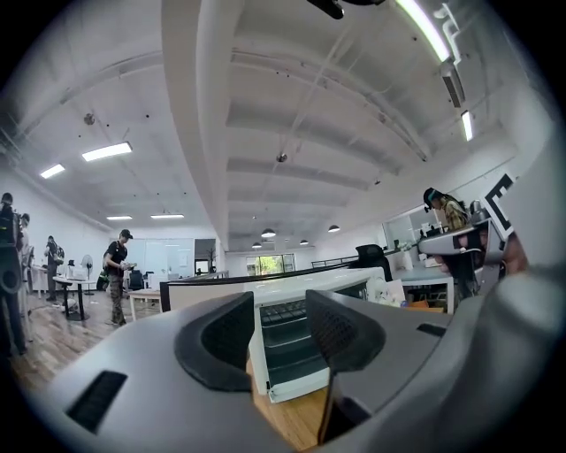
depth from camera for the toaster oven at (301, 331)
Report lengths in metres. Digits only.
0.274
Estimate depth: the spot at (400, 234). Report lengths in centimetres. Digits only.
428.1
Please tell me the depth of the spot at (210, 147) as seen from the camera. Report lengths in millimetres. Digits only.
1303
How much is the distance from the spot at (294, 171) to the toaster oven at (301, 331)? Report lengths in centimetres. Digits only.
405.3
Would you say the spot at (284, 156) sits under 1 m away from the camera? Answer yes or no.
No.
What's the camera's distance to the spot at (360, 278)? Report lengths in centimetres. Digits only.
31.8
